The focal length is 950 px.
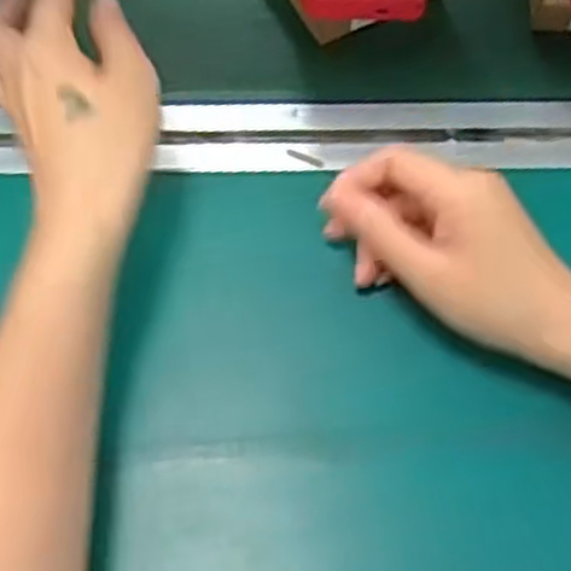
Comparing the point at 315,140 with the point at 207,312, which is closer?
the point at 207,312

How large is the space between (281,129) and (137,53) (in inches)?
4.46

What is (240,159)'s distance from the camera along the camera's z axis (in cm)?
48.0

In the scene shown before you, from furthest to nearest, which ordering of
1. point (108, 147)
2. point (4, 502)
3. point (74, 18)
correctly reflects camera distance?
point (74, 18)
point (108, 147)
point (4, 502)

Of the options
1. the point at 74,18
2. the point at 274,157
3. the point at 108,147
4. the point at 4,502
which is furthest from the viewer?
the point at 274,157

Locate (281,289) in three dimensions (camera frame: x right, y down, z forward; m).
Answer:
(-0.002, 0.001, 0.450)

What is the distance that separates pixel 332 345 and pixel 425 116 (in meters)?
0.138

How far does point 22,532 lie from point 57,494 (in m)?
0.019

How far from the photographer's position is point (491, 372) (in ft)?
1.426

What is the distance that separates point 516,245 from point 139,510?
0.196 metres

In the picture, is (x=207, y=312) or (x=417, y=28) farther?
(x=417, y=28)

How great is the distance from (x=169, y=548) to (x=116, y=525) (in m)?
0.025

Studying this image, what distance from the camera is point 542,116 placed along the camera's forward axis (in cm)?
49.7

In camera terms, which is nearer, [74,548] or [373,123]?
[74,548]

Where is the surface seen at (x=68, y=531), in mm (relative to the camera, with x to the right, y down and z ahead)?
(-80, 89, 357)

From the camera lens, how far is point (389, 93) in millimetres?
514

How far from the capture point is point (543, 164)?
474 millimetres

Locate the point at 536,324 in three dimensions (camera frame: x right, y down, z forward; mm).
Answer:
(105, 16, 399)

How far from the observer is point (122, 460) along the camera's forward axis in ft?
1.368

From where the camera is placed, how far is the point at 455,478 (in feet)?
1.427

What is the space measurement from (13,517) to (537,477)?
225mm

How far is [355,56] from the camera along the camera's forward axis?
522mm

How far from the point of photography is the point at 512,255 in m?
0.401
